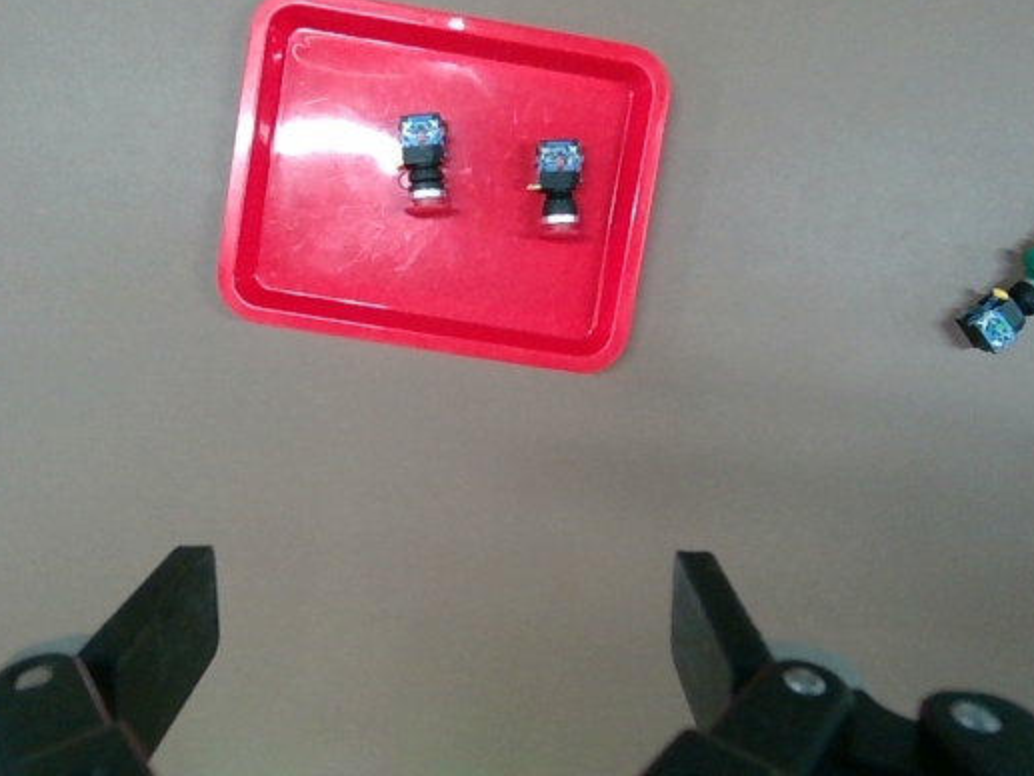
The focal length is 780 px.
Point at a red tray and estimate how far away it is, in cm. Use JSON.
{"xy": [325, 255], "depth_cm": 64.2}
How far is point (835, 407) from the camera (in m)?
0.674
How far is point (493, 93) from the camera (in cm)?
63.6
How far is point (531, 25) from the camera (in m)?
0.633
